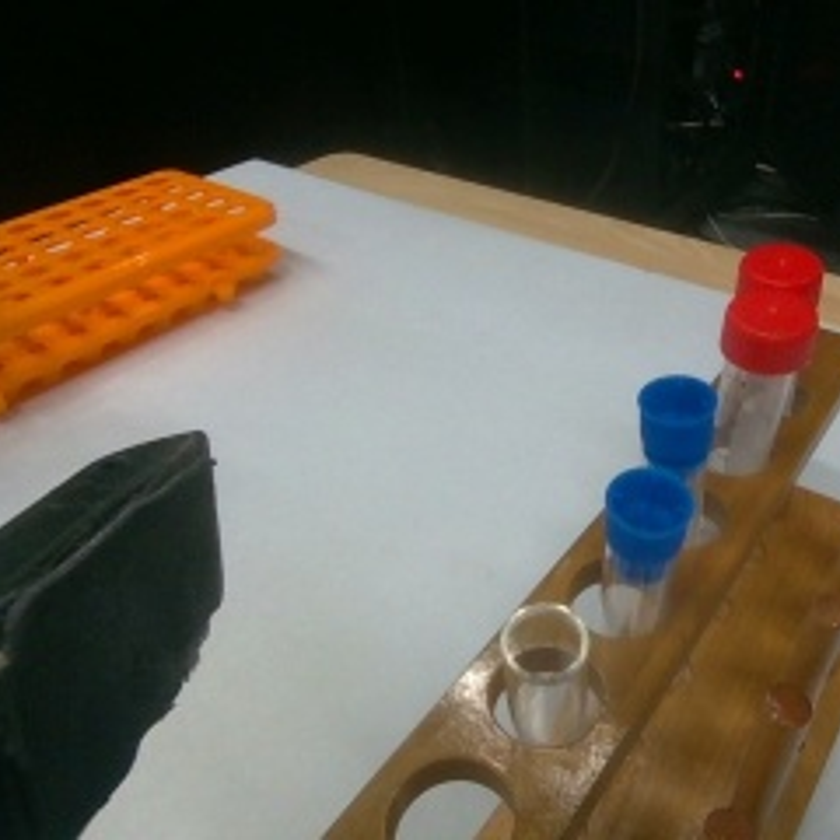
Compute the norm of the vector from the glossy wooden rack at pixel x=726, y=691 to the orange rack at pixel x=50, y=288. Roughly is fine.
It comes to 37 cm.
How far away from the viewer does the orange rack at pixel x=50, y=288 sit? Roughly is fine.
Looks like 39 cm.
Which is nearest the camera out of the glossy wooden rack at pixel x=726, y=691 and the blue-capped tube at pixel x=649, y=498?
Going with the blue-capped tube.
